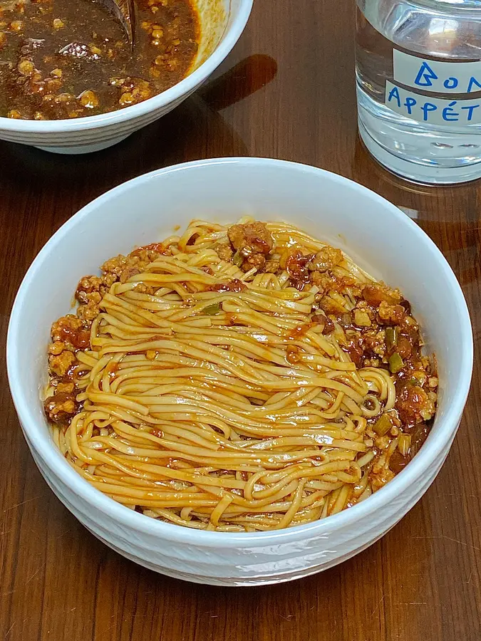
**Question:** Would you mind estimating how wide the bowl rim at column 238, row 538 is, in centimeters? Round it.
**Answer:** I'd put it at 16 centimeters.

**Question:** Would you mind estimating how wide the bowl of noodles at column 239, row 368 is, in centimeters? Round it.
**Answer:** I'd put it at 19 centimeters.

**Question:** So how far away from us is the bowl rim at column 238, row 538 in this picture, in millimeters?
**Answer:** Around 360 millimeters.

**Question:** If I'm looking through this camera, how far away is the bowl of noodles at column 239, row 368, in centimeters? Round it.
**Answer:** Close to 43 centimeters.

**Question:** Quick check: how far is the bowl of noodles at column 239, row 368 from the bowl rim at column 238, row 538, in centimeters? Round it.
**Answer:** Best guess: 9 centimeters.

